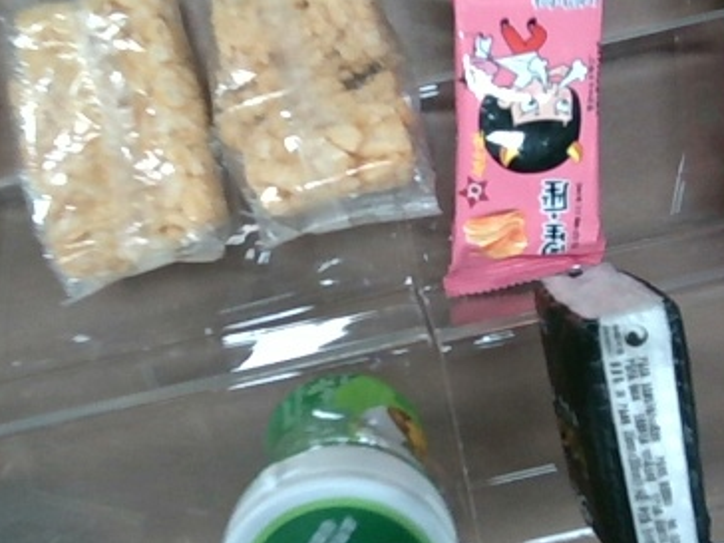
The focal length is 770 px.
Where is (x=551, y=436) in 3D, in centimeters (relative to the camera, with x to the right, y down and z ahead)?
(8.2, 7.2, 32.9)

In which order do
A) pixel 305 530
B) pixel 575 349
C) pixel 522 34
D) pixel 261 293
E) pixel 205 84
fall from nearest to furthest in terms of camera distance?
1. pixel 305 530
2. pixel 575 349
3. pixel 522 34
4. pixel 205 84
5. pixel 261 293

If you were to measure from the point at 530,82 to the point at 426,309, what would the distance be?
8.9 centimetres

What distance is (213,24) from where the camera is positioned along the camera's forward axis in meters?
0.288

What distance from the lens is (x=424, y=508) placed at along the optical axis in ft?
0.540

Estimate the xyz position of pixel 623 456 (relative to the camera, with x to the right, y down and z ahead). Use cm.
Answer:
(6.6, 4.7, 19.1)

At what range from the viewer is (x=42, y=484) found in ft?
1.115

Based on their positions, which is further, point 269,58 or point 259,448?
point 259,448

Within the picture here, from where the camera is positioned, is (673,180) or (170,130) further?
(673,180)

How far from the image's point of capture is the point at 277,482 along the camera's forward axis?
0.546 feet

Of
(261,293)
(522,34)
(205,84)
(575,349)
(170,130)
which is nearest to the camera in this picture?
(575,349)

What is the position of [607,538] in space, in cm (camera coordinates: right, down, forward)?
(6.7, 7.3, 20.5)

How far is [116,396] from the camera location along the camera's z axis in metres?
0.334

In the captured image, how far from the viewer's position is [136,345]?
33.0 cm

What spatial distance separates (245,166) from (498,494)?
18.0 centimetres

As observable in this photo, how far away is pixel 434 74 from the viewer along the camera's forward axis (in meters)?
0.313

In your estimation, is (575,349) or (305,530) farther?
(575,349)

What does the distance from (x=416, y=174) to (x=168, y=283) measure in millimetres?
123

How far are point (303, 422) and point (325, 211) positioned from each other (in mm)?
85

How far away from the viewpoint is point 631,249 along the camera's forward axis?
0.318 meters

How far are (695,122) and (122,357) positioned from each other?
0.856 feet

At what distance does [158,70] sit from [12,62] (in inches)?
2.36

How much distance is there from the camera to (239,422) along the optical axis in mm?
335
